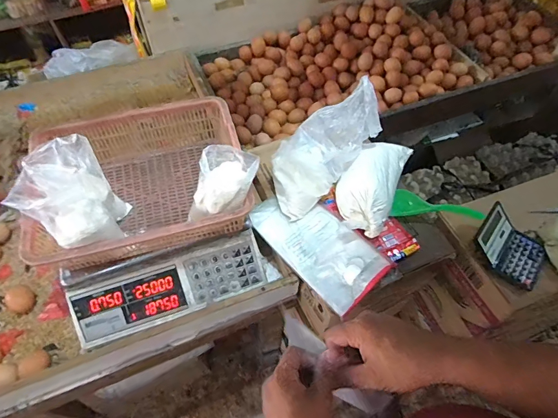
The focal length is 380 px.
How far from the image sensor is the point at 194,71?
0.976 m

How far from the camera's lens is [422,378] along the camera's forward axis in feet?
1.168

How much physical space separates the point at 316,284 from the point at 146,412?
0.950m

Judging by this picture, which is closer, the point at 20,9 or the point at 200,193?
the point at 200,193

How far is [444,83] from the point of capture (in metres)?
0.991

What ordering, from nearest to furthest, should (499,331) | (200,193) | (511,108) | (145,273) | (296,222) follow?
1. (200,193)
2. (145,273)
3. (296,222)
4. (499,331)
5. (511,108)

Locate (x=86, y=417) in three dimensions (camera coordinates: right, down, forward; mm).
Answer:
(-604, 654, 1184)

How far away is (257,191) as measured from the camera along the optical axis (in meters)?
0.759

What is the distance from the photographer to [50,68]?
1.135 m

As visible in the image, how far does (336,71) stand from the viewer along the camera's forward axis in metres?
1.027

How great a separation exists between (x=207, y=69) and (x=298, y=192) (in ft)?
1.853

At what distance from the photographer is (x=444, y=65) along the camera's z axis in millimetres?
1008

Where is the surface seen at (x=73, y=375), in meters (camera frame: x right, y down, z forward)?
(-0.339, 0.275, 0.625)

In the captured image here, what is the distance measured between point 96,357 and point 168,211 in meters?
0.271

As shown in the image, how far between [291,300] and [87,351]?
36.5cm

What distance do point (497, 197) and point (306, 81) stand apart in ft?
1.829

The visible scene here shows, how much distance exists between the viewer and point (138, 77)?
3.349 ft

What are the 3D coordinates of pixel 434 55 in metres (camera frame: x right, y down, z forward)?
(0.429, -0.424, 1.037)

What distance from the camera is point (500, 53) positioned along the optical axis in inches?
43.61

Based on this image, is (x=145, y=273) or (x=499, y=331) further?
(x=499, y=331)

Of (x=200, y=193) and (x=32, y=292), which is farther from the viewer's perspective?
(x=32, y=292)

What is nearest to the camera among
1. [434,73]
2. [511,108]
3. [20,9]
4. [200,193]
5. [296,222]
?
[200,193]

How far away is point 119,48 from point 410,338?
1.126 m
